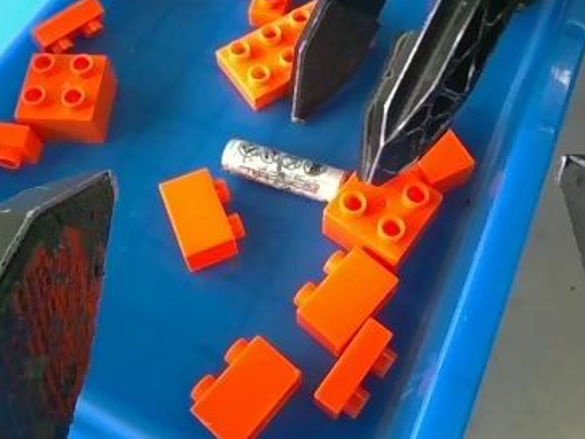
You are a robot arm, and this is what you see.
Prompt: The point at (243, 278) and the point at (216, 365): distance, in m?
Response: 0.029 m

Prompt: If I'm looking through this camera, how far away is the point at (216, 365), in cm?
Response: 20.3 cm

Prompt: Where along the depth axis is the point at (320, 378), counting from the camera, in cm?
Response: 20.1 cm

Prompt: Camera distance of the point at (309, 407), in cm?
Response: 19.8 cm

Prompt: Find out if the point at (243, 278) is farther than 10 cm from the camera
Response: yes

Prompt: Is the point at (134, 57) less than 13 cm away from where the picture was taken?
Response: no

